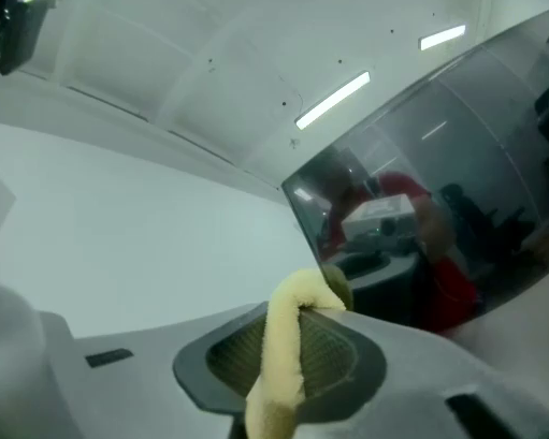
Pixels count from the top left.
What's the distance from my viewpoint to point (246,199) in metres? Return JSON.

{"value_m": 2.36}

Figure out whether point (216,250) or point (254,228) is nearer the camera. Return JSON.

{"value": "point (216,250)"}

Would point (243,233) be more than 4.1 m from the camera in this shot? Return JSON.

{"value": false}

